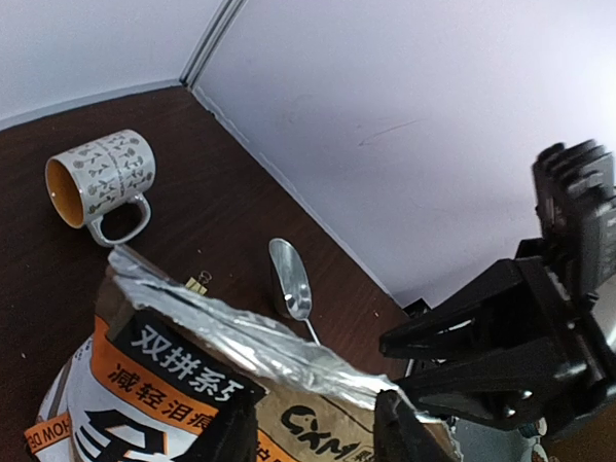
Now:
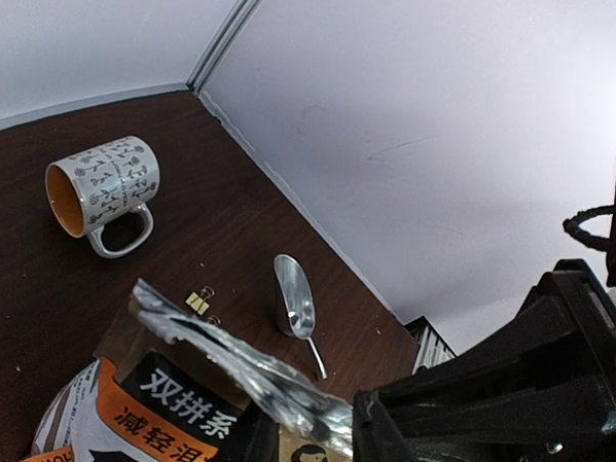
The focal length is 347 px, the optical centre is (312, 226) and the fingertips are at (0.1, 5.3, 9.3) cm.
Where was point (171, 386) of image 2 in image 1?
[160, 342]
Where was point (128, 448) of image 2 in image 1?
[121, 405]
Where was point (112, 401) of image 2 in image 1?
[105, 359]
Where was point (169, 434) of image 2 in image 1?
[160, 390]
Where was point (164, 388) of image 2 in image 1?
[153, 344]
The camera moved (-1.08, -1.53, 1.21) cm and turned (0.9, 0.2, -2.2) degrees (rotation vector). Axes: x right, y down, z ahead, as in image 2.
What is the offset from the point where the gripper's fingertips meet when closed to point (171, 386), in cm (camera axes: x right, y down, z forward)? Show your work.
Match in image 1: (160, 342)
Lens distortion: too large to triangulate
Depth by eye ≈ 10.2 cm
Right of the camera ≈ -4.8 cm
Down from the camera ≈ 5.4 cm
From the fingertips = (right, down, depth) − fingertips = (-4.8, 5.4, 10.2) − (0.1, 5.3, 9.3) = (-4.9, 0.1, 0.9) cm
Would the fingertips close on that exact spot? maybe
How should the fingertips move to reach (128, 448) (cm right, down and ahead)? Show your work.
Match in image 1: (121, 405)
Lens distortion: too large to triangulate
Depth by eye ≈ 11.1 cm
Right of the camera ≈ -7.7 cm
Down from the camera ≈ 9.3 cm
From the fingertips = (right, down, depth) − fingertips = (-7.7, 9.3, 11.1) − (0.1, 5.3, 9.3) = (-7.8, 4.0, 1.8) cm
Would the fingertips close on that exact spot? no
